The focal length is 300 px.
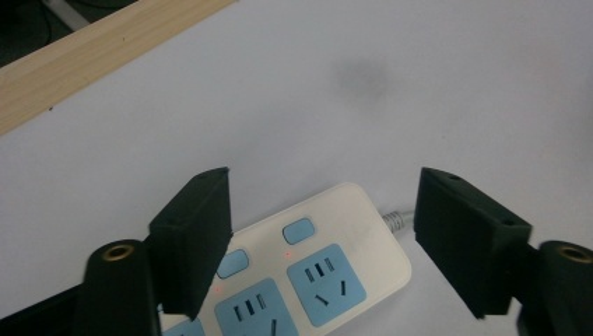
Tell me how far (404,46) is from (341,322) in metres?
0.258

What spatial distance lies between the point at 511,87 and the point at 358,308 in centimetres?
25.7

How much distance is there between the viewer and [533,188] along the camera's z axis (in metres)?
0.238

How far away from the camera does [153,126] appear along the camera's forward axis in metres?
0.240

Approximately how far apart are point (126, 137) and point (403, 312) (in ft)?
0.767

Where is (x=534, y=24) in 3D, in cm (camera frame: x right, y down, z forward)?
(25.8, -15.5, 32.6)

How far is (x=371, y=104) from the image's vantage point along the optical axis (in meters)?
0.264

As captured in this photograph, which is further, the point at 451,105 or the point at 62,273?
the point at 451,105

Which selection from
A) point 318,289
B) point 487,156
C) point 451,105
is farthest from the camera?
point 451,105

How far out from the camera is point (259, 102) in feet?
0.842

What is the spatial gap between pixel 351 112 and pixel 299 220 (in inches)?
4.66

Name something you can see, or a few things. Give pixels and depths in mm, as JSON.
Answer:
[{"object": "switch button", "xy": [298, 231], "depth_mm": 179}, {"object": "power strip", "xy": [315, 261], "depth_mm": 172}]

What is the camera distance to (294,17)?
1.004 feet

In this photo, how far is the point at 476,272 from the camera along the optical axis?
0.075 m

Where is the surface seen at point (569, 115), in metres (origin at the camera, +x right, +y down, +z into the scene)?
(0.248, -0.048, 0.273)

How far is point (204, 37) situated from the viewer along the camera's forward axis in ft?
0.937

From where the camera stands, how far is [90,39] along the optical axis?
0.305 m
